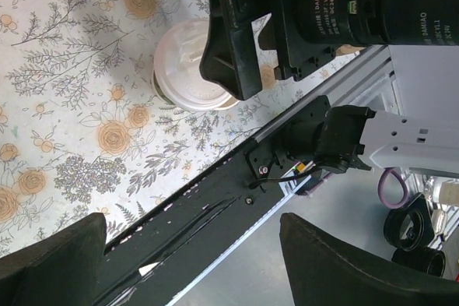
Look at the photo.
> What is the Euclidean distance from the gripper fingertips to the lidded cup? I need it in cm. Leave out the unit.
21.9
